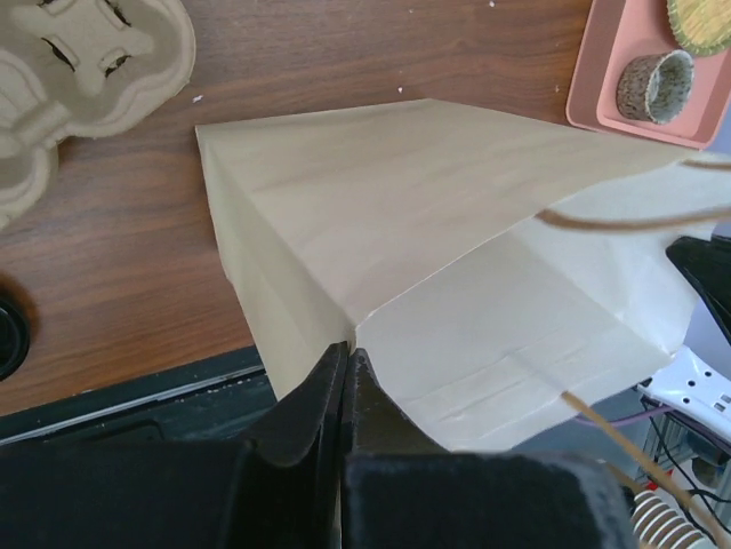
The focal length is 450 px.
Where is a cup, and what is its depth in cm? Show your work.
Pixel: (656, 82)
Edges: (620, 78), (690, 90)
Span in pixels = √((690 − 620)² + (90 − 78)²) = 71 px
Actual span ≈ 7.9 cm
Distance from the camera = focal length × actual span ÷ span in pixels = 450 × 7.9 ÷ 71 = 50.1 cm
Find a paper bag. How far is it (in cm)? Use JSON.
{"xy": [377, 228], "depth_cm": 16.3}
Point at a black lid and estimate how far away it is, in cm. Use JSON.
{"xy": [14, 325], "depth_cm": 32.8}
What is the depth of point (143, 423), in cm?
41.9
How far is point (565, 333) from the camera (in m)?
0.28
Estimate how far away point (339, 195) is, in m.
0.20
